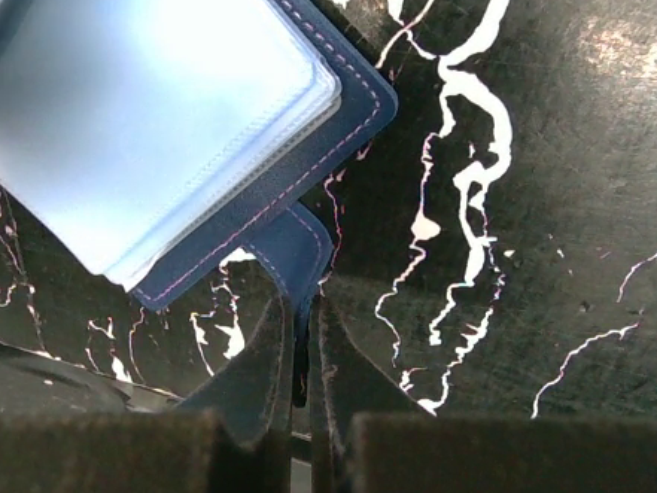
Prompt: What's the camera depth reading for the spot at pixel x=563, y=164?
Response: Close to 13.0 cm.

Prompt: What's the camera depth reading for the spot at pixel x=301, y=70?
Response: Close to 12.3 cm.

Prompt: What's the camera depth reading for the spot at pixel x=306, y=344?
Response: Close to 10.9 cm.

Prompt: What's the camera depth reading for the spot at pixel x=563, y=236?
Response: Close to 14.1 cm.

